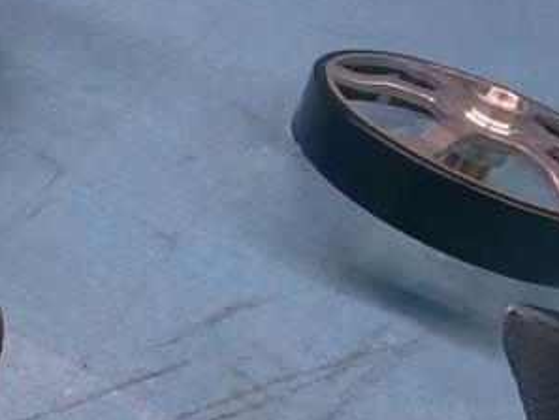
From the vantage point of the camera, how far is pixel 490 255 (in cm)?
16.1

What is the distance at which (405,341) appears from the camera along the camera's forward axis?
173mm

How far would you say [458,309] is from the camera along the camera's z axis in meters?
0.183

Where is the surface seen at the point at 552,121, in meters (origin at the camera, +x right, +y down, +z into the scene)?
(0.074, -0.024, 0.215)

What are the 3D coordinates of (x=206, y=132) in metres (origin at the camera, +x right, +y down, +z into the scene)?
(-0.021, -0.022, 0.212)

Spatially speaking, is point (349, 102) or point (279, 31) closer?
point (349, 102)

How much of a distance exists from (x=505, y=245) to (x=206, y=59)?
0.389 ft

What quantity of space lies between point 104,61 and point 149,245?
7.8 cm

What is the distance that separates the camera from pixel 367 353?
16.8 cm

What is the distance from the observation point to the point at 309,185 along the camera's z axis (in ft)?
0.672

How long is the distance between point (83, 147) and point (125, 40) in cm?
5.5

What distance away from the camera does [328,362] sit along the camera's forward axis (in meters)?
0.164

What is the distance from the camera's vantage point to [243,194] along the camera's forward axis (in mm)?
197

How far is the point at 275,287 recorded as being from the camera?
17.6 cm

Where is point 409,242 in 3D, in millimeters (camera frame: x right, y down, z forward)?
(33, 8, 196)

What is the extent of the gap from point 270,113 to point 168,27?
5.2 cm

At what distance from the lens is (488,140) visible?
0.600ft

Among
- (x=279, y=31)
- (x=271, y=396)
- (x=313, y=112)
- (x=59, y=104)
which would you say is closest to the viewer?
(x=271, y=396)

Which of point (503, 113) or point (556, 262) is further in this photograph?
point (503, 113)

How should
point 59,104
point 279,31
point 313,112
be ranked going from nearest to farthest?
point 313,112, point 59,104, point 279,31

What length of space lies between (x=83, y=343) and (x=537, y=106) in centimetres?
13.7
